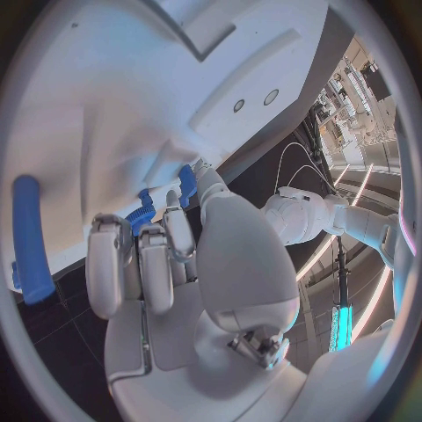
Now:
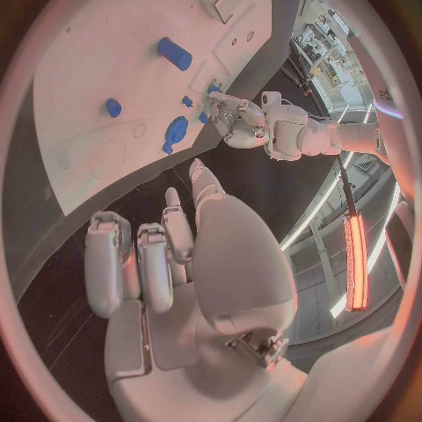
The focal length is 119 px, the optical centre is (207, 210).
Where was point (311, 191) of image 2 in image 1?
[303, 258]
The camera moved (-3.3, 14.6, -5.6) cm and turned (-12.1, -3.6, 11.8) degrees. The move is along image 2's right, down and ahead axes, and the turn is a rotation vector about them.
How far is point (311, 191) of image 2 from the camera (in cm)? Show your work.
In image 1: (303, 258)
Lens distortion: too large to triangulate
Estimated depth ≈ 96.1 cm
